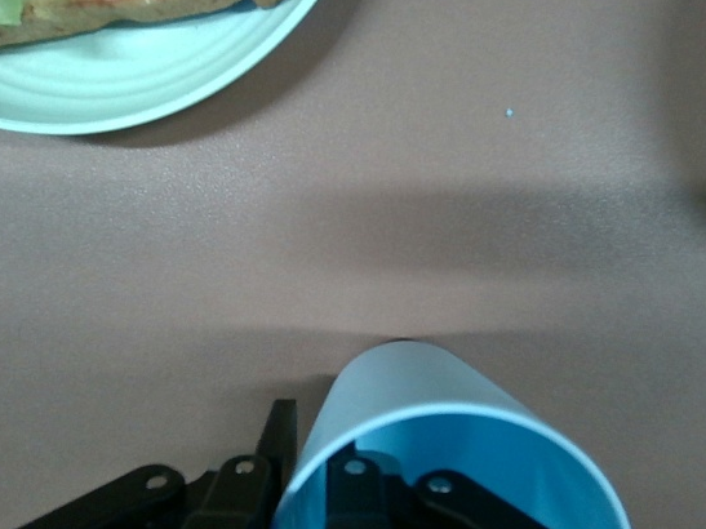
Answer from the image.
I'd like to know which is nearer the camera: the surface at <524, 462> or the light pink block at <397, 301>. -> Not in this picture
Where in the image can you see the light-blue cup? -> <442, 390>
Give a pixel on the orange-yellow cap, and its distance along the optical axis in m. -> Orange-yellow cap not visible
